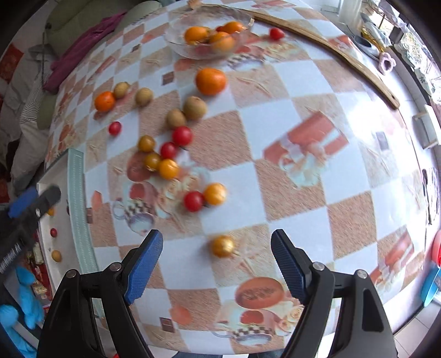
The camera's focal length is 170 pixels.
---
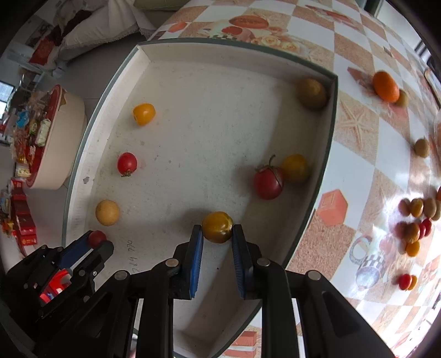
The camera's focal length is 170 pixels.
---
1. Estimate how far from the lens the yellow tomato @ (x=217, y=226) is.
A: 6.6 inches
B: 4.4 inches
B
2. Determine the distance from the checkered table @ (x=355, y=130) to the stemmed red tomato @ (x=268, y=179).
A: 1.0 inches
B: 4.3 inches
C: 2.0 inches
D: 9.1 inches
B
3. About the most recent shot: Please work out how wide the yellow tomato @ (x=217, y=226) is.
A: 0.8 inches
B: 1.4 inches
A
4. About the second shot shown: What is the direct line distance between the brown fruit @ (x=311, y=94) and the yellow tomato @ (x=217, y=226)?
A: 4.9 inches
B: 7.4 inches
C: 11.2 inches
A
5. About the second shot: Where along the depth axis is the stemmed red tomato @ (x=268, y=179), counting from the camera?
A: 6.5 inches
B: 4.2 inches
B
